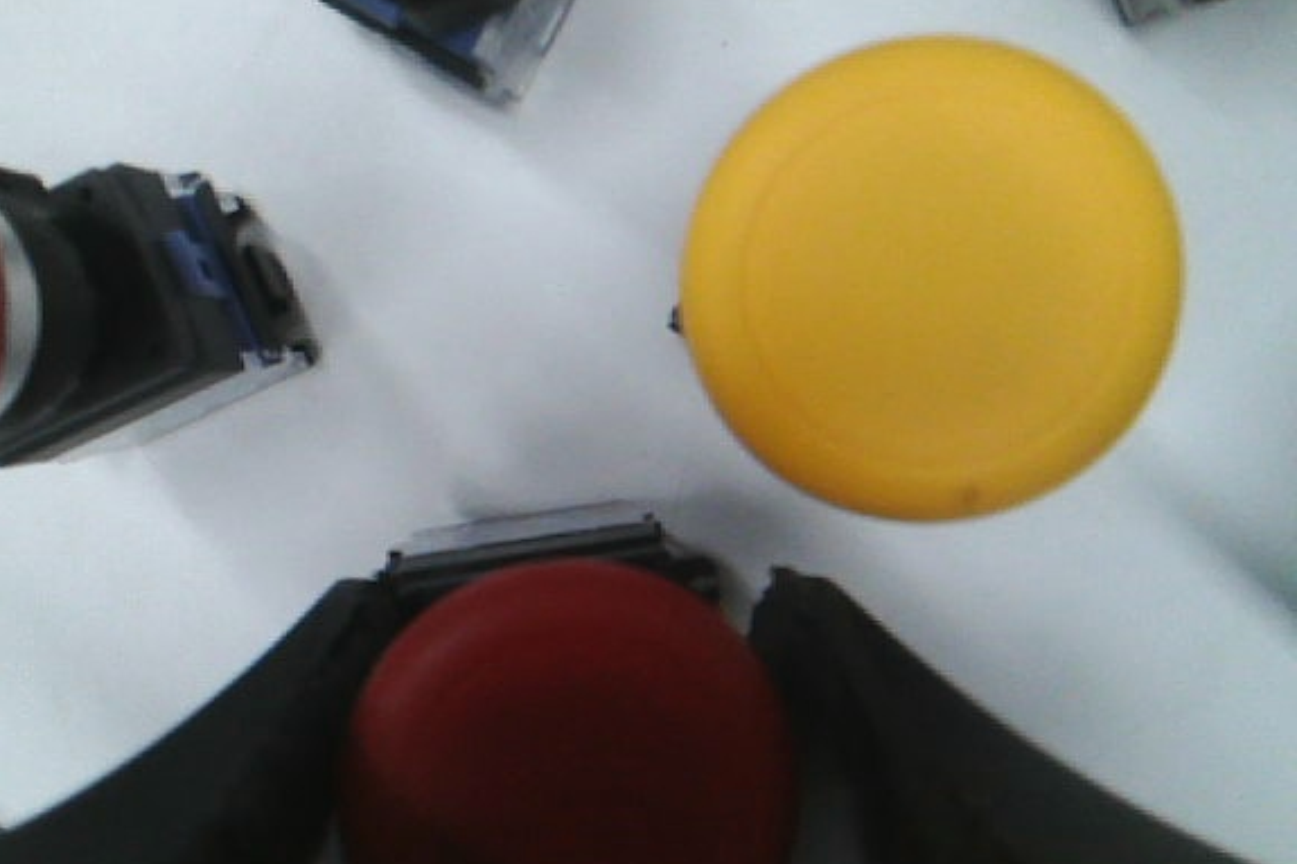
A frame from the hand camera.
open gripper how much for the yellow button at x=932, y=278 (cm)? 3.8 centimeters
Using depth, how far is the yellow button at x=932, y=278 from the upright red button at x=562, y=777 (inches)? 2.0 inches
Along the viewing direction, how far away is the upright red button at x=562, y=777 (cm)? 9.2 centimeters
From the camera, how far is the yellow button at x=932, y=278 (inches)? 3.4 inches
